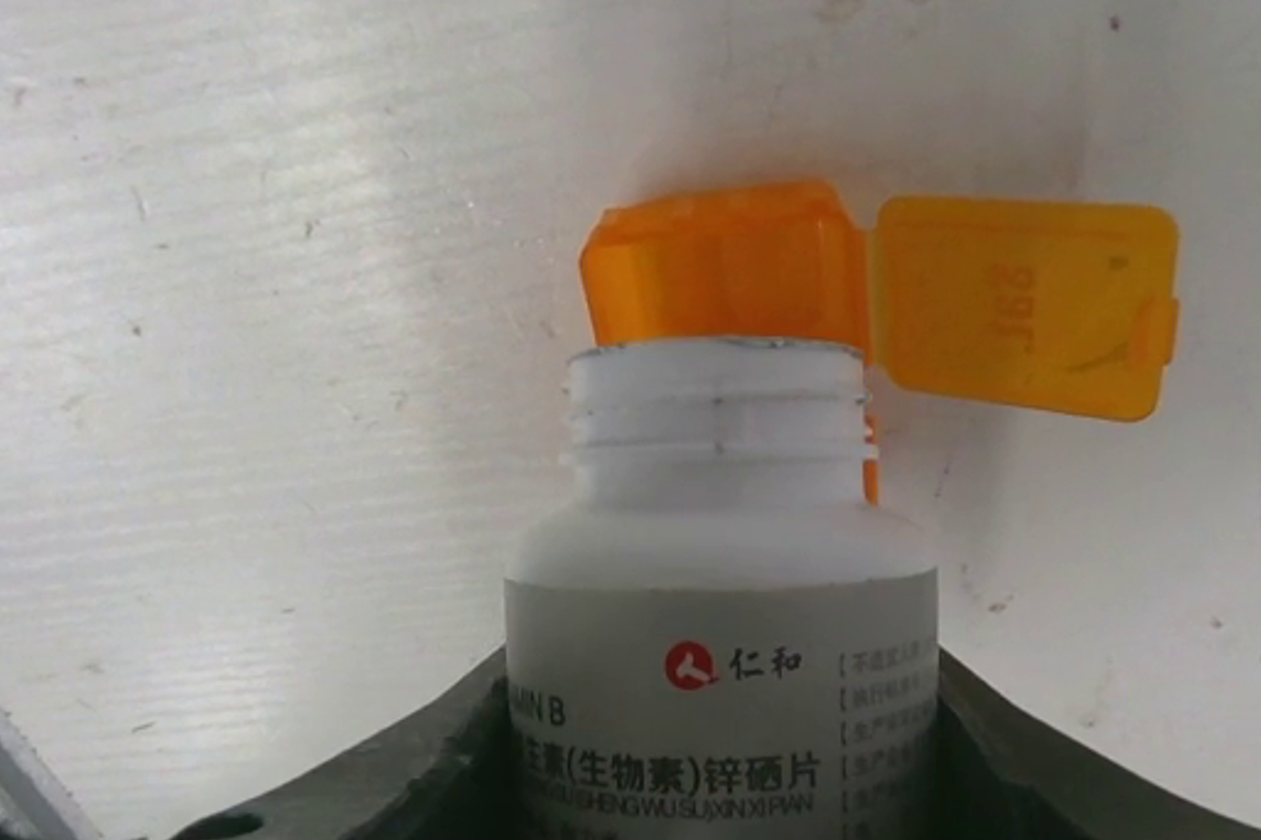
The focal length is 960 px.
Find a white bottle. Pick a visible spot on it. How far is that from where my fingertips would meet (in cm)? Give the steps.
Where the fingertips would meet: pixel (729, 643), depth ≈ 14.9 cm
White bottle: pixel (721, 622), depth ≈ 9.2 cm
Ahead = object depth − fingertip depth = 9.2 − 14.9 = -5.7 cm
Right of the fingertips ≈ 0.0 cm
Down from the fingertips ≈ -0.9 cm
Straight-line distance = √(ahead² + right² + down²) = √((-5.7)² + 0.0² + (-0.9)²) = 5.8 cm
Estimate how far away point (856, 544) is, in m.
0.10
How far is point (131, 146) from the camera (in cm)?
14.1
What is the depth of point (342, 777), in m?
0.09
